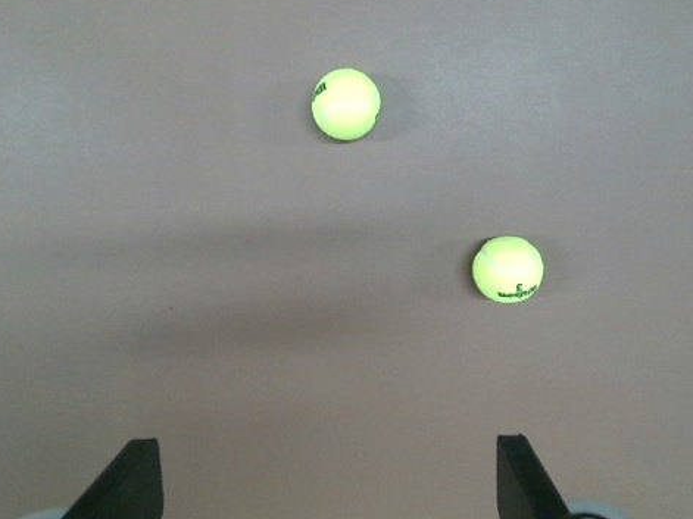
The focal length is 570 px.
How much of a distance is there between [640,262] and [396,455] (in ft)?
1.127

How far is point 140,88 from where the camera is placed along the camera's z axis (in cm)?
59.8

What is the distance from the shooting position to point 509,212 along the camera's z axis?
59.5 cm

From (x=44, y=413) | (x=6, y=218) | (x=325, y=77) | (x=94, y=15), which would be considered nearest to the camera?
(x=325, y=77)

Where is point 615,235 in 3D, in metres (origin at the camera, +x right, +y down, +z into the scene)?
(0.285, -0.025, 0.591)

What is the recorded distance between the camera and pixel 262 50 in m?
0.581

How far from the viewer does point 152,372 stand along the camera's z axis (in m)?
0.658

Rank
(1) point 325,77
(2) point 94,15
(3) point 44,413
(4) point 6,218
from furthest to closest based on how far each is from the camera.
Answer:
(3) point 44,413, (4) point 6,218, (2) point 94,15, (1) point 325,77

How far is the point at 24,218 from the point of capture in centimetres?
63.4

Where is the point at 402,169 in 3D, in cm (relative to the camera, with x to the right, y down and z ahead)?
(5.9, -9.4, 59.4)

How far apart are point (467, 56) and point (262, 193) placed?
255mm

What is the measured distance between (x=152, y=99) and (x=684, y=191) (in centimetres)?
56.6

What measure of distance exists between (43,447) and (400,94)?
0.578 m

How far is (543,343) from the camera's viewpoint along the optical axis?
2.031 feet

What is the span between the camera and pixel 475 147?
584 mm

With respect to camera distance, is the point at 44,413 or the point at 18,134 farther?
the point at 44,413

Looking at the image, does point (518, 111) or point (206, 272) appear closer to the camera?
point (518, 111)

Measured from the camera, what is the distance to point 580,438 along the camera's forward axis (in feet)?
2.090

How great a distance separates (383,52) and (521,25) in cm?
14.2

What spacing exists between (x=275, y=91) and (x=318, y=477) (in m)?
0.436

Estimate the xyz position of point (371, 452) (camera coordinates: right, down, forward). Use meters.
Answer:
(0.029, 0.220, 0.658)

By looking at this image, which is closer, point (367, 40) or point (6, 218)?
point (367, 40)

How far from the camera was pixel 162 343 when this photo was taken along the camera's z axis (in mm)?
650
